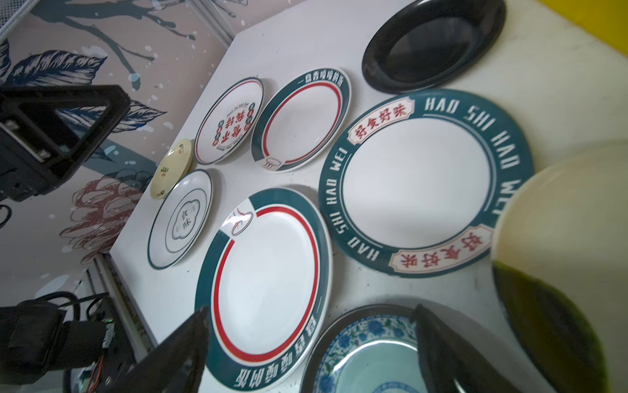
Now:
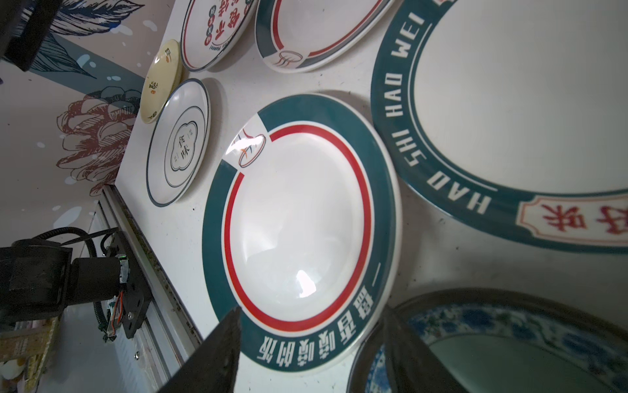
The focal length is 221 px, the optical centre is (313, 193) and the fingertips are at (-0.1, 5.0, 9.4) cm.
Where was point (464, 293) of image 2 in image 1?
[367, 310]
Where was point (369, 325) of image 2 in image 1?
[313, 338]
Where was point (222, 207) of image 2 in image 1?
[215, 266]
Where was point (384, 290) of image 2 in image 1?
[322, 313]
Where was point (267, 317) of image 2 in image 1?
[244, 353]
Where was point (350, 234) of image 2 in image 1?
[306, 280]
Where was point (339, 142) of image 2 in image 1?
[300, 219]
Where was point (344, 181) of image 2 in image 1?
[302, 245]
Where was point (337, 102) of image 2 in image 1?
[298, 194]
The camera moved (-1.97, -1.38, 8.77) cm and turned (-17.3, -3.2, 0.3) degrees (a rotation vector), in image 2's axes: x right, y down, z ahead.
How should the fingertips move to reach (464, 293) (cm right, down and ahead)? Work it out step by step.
Same point in image 1: (367, 310)
Lens distortion: small
Without the rotation = (367, 310) rotated by (17.3, 3.2, -0.3) degrees = (375, 235)
Shift in x = 375 - 464 = -89 px
Pixels from centre = 375 - 313 = 62 px
Depth = (focal length * move right - pixels from centre * move ahead) / shift = (221 * (-1.97) - 62 * 8.77) / (-89) = (-435.37 - 543.74) / (-89) = -979.11 / (-89) = 11.0 cm
Right of the camera: about 7.6 cm
Down from the camera: about 4.7 cm
Offset = (right, down, depth) - fingertips = (7.6, 4.7, 11.0) - (-0.1, 5.0, 9.4) = (7.7, -0.3, 1.6) cm
Is that point where the fingertips would close? no
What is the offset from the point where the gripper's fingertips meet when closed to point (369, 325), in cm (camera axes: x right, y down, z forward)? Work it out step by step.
Same point in image 1: (313, 338)
Lens distortion: small
Without the rotation = (313, 338) rotated by (17.3, 3.2, -0.3) degrees = (325, 256)
Shift in y = 256 - 325 = -69 px
Pixels from centre = 256 - 193 = 63 px
Depth = (focal length * move down - pixels from centre * move ahead) / shift = (221 * (-1.38) - 63 * 8.77) / (-69) = (-304.98 - 552.51) / (-69) = -857.49 / (-69) = 12.4 cm
Right of the camera: about 3.2 cm
Down from the camera: about 6.9 cm
Offset = (right, down, depth) - fingertips = (3.2, 6.9, 12.4) - (-0.1, 5.0, 9.4) = (3.3, 1.9, 3.0) cm
Is that point where the fingertips would close? no
